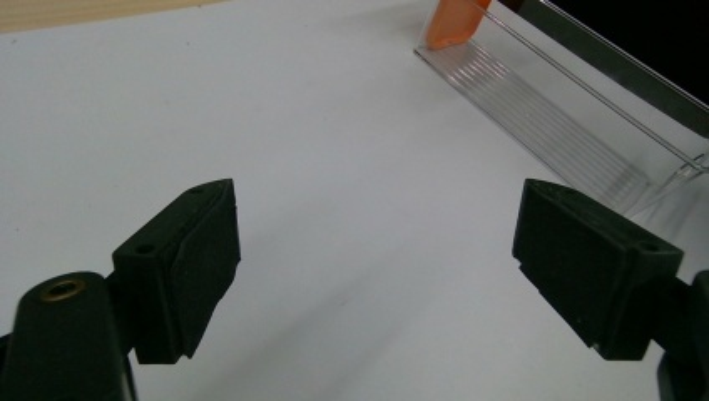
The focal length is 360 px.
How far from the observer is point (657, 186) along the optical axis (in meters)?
0.34

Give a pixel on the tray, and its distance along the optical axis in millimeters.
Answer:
[567,126], 365 millimeters

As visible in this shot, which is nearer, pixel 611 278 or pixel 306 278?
pixel 611 278

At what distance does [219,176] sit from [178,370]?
4.59 inches

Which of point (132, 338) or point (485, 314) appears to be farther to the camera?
point (485, 314)

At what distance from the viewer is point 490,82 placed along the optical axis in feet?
1.24

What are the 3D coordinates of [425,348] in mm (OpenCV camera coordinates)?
(40, 82, 202)

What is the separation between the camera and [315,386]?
7.02 inches

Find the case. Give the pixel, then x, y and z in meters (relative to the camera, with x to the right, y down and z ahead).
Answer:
(452, 20), at (0.100, -0.185, 0.370)

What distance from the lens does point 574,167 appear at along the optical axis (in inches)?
12.93

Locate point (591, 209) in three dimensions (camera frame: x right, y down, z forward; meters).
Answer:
(0.056, 0.002, 0.085)

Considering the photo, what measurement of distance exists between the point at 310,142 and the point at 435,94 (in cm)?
14.4

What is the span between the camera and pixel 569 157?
0.34 m

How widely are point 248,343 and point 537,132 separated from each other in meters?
0.31

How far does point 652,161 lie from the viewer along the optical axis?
0.36 m

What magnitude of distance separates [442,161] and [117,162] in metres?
0.23

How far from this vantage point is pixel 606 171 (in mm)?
336

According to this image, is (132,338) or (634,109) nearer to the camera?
(132,338)

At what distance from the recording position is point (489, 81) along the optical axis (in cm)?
37.9
